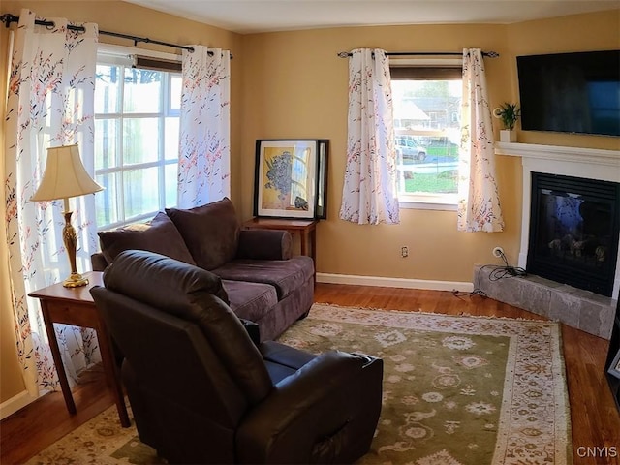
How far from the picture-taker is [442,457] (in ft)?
9.29

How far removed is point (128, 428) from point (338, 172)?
3188 mm

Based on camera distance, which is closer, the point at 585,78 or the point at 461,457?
the point at 461,457

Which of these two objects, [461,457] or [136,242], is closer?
[461,457]

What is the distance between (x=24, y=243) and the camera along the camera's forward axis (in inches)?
130

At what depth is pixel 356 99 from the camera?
5363 mm

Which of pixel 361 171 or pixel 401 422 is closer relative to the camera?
pixel 401 422

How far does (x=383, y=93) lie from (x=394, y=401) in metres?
2.86

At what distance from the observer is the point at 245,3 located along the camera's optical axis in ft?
14.1

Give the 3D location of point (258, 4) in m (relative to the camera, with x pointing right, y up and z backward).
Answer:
(-0.36, 1.58, -4.33)

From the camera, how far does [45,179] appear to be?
3.13 metres

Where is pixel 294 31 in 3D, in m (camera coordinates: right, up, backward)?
(-0.14, 1.79, -5.59)

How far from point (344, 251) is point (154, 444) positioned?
327 centimetres

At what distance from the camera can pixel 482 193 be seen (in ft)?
17.1

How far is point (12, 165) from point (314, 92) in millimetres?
3052

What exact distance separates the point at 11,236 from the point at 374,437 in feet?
6.82

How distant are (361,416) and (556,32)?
3466mm

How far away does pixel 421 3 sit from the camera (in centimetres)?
434

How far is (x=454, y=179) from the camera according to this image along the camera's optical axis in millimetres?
5500

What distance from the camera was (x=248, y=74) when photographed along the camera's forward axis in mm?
5809

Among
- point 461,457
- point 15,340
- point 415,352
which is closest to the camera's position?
point 461,457

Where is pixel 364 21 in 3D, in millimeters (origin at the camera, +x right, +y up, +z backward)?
(454, 1747, -5199)

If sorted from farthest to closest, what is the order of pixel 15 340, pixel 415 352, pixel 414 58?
1. pixel 414 58
2. pixel 415 352
3. pixel 15 340
